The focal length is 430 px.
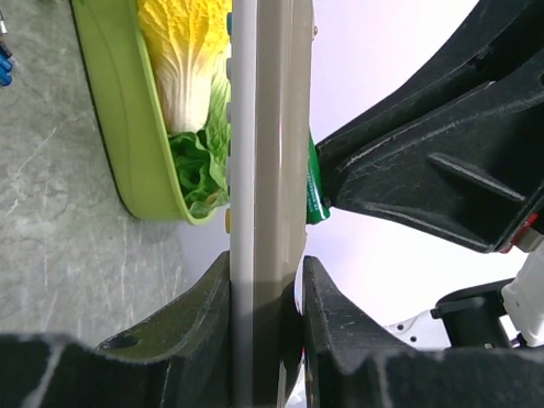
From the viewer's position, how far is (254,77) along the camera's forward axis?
4.18 inches

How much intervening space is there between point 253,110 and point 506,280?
0.462m

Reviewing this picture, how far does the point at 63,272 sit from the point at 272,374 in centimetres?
32.2

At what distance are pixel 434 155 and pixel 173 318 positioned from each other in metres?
0.091

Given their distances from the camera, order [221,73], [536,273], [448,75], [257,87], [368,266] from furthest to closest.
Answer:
1. [368,266]
2. [221,73]
3. [536,273]
4. [448,75]
5. [257,87]

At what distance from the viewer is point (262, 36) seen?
0.344ft

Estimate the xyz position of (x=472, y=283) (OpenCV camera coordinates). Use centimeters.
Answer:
(37.4, 14.8, 78.2)

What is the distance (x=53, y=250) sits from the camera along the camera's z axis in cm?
37.0

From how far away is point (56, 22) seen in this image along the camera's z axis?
0.460 m

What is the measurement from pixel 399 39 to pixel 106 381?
82.9cm

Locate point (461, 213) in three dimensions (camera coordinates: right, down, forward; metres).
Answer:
(0.070, 0.004, 0.155)

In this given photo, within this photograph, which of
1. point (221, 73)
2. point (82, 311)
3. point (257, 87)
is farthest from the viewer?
point (221, 73)

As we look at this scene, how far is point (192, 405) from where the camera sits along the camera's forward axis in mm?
71

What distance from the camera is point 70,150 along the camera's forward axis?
436mm

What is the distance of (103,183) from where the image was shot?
0.494 m

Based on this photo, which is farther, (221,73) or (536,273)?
(221,73)

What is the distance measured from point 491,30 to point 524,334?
0.374 meters

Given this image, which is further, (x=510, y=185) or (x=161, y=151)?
(x=161, y=151)

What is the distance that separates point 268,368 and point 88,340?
0.338 metres

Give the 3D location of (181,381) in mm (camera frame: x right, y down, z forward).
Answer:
(-13, 26, 64)

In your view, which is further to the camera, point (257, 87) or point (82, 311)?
point (82, 311)

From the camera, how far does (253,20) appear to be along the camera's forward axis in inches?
4.11

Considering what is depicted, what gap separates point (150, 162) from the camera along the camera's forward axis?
1.636ft
